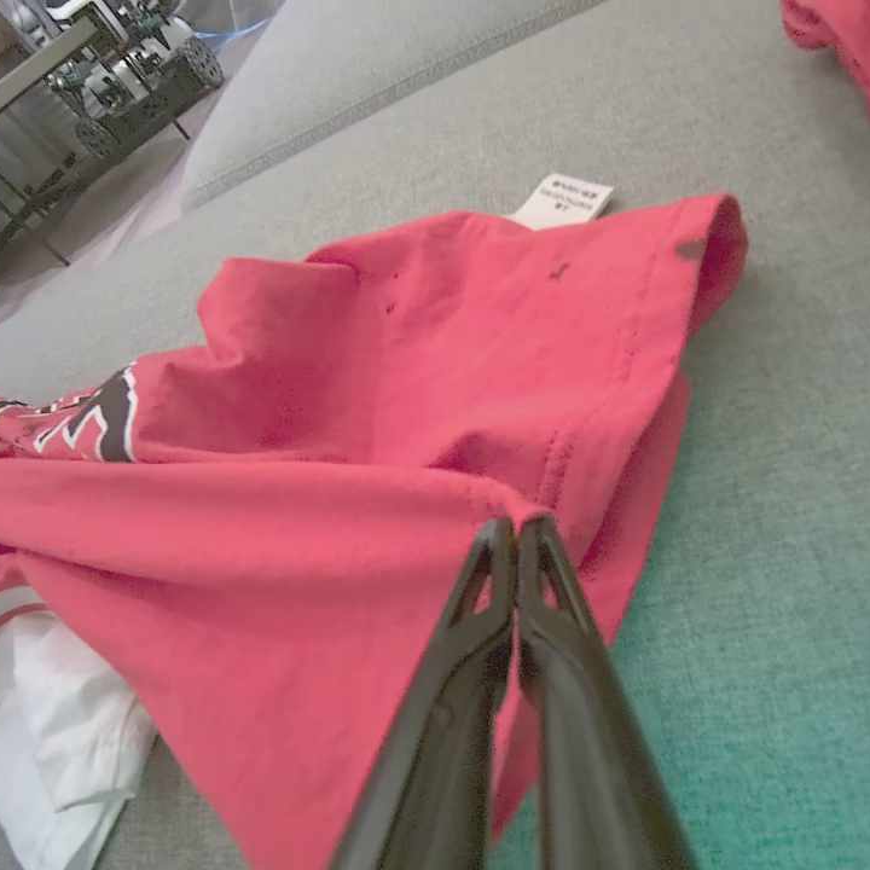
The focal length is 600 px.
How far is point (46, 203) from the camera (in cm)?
239.1
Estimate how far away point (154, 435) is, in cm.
15.5
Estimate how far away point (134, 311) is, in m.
0.326
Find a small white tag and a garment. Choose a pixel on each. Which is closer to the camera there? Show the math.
Small white tag: at (568, 201), depth ≈ 20.9 cm
Garment: at (235, 505), depth ≈ 14.3 cm
Comparison: 14.3 < 20.9
Closer to the camera: garment
